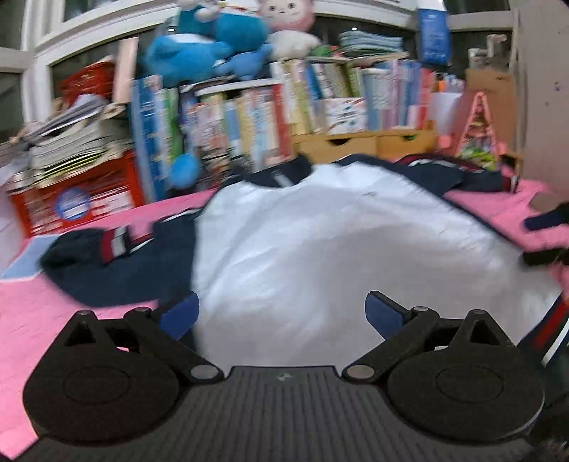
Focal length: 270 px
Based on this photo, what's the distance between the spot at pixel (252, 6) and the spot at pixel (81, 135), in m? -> 0.571 m
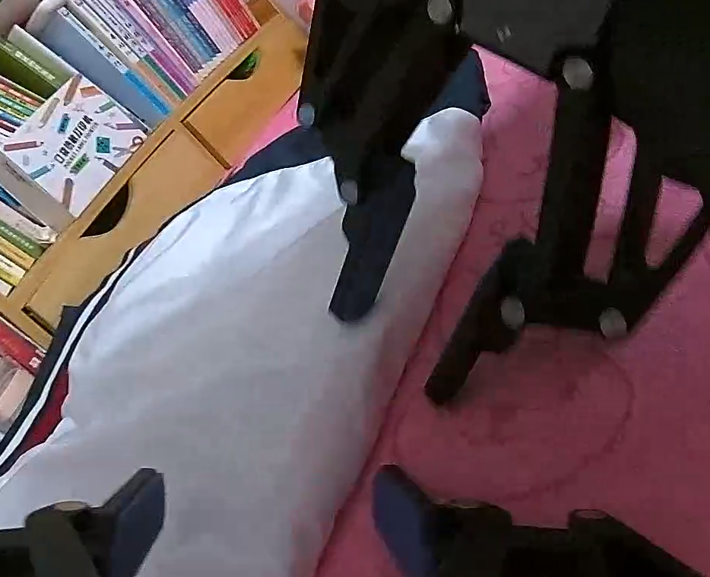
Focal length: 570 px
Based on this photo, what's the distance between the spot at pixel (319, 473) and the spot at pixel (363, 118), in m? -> 0.104 m
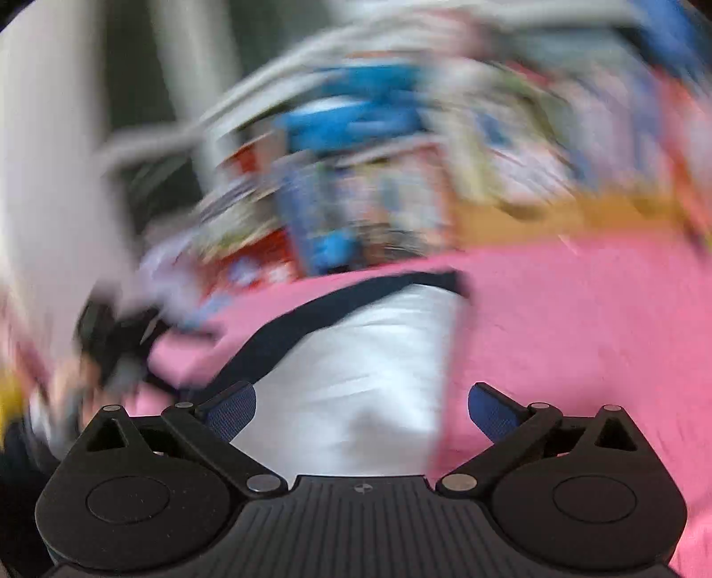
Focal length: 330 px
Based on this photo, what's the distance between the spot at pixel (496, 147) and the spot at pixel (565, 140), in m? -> 0.138 m
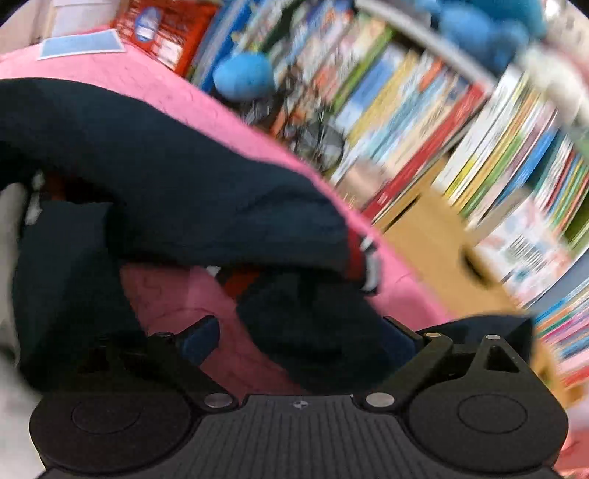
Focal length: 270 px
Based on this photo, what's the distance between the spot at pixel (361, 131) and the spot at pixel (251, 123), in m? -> 0.142 m
